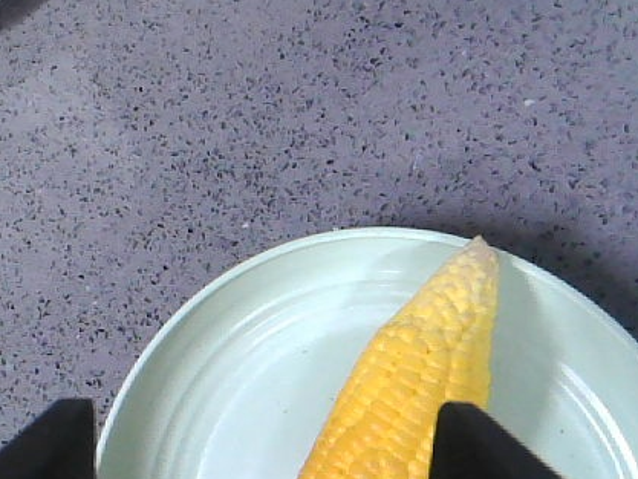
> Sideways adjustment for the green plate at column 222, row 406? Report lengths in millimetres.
About 15 millimetres left, I think.
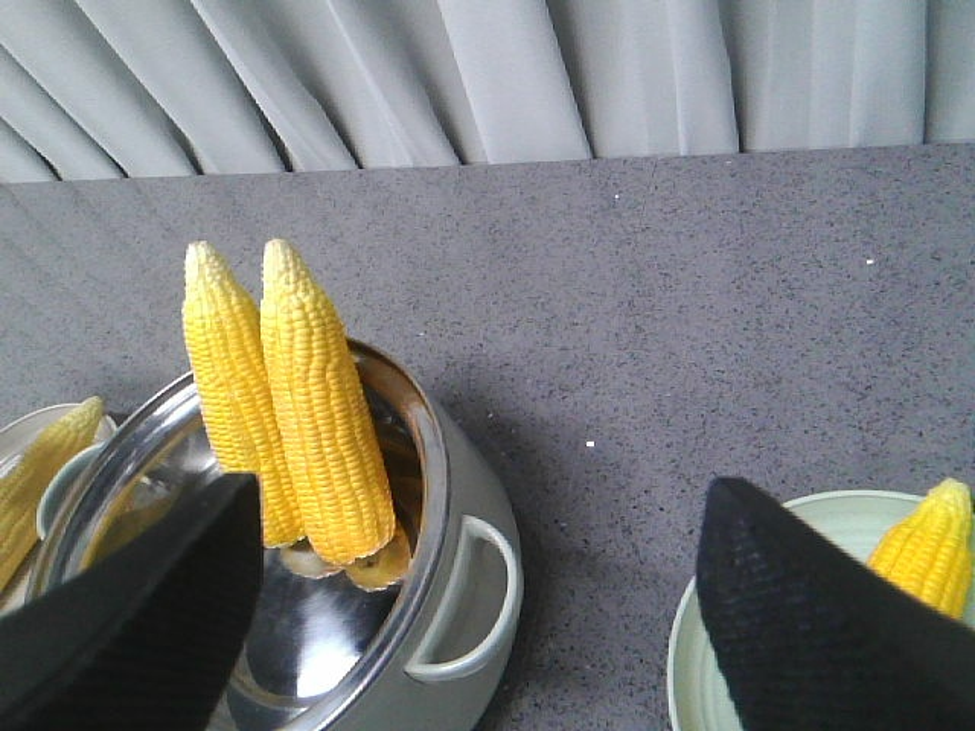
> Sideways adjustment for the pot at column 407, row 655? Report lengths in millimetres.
About 32 millimetres left, I think.
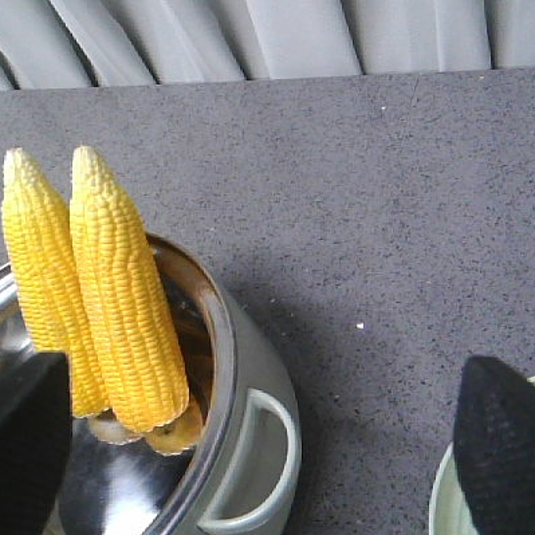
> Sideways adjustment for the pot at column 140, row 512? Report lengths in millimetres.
About 79 millimetres left, I think.
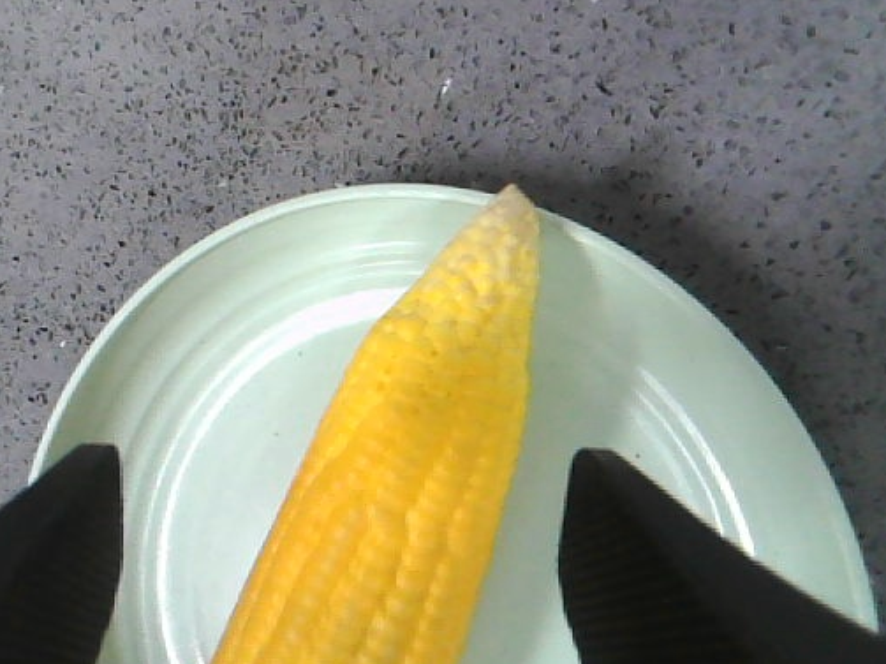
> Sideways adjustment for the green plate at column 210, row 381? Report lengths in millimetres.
About 35 millimetres left, I think.
